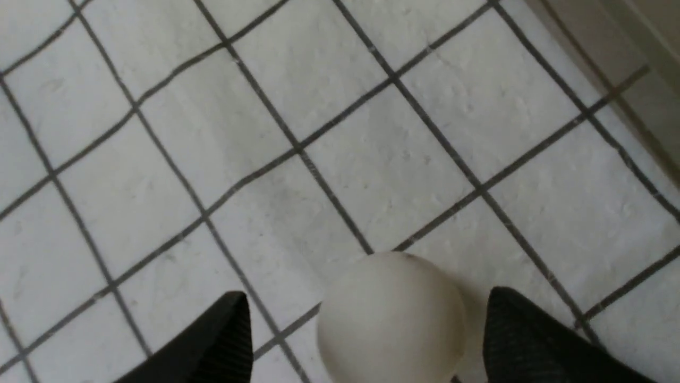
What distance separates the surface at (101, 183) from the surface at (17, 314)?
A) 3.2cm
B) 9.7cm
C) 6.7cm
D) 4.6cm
C
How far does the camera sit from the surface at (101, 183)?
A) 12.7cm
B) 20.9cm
B
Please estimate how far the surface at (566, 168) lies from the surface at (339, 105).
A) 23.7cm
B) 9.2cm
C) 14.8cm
B
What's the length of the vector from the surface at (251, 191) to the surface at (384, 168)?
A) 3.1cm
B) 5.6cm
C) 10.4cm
B
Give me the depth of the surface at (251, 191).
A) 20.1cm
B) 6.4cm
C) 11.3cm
A
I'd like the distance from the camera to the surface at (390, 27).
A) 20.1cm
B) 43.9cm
A
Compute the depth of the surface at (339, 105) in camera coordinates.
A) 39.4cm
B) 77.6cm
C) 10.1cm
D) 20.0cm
D
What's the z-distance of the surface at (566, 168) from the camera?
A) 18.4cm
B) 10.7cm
A
